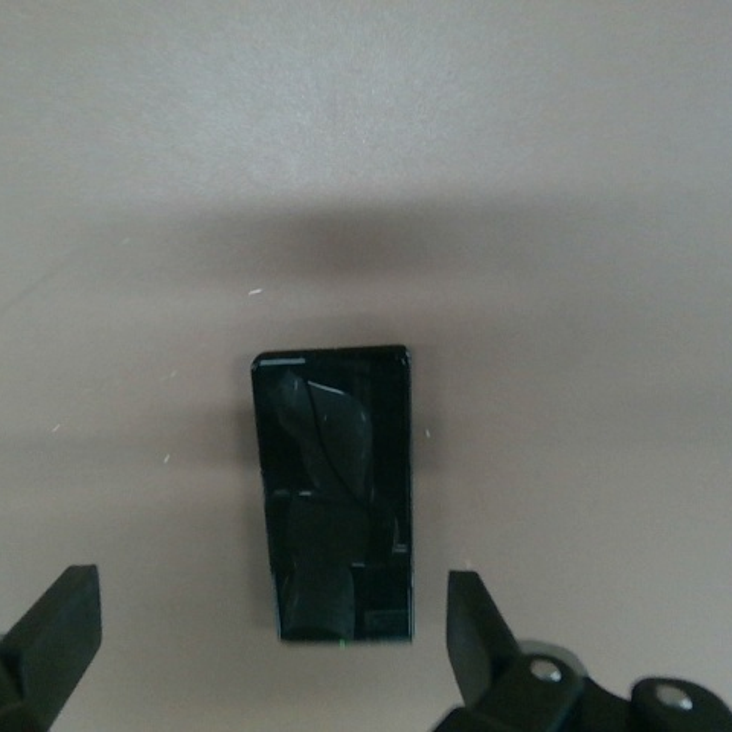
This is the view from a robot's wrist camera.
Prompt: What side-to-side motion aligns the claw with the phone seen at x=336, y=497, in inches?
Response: Just about 0.8 inches right.

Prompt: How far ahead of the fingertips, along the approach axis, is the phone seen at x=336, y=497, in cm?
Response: The phone seen at x=336, y=497: 11.7 centimeters.

